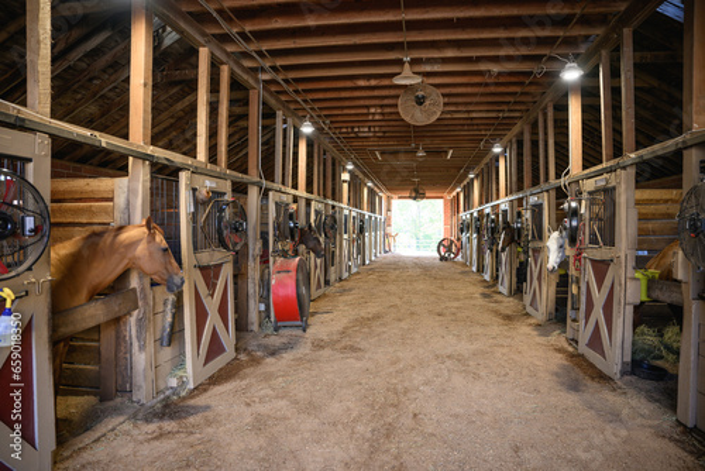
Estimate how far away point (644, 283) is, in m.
4.020
